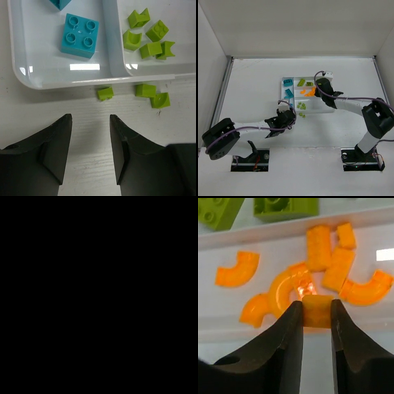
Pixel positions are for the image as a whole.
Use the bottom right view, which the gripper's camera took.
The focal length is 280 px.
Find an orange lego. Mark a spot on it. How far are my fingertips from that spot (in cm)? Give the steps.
Where the fingertips would meet: at (318, 306), depth ≈ 14.9 cm
Orange lego: at (316, 309), depth ≈ 14.2 cm
Ahead = object depth − fingertip depth = 14.2 − 14.9 = -0.7 cm
Right of the fingertips ≈ 0.0 cm
Down from the fingertips ≈ 0.1 cm
Distance = √(ahead² + right² + down²) = √((-0.7)² + 0.0² + 0.1²) = 0.7 cm
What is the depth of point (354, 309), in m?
0.213
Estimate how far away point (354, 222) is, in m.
0.206
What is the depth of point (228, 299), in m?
0.237
